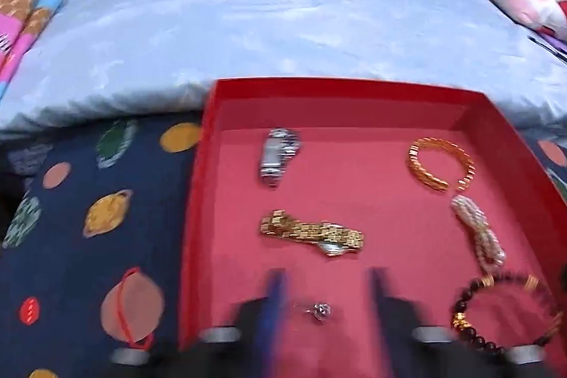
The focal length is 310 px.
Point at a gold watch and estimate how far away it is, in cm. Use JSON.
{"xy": [311, 232], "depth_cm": 18.8}
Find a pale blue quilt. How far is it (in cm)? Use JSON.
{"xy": [301, 18], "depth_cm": 33.4}
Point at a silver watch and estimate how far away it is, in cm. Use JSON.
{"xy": [278, 157], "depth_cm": 21.5}
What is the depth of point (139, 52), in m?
0.248
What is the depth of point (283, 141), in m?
0.224
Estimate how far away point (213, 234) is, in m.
0.182
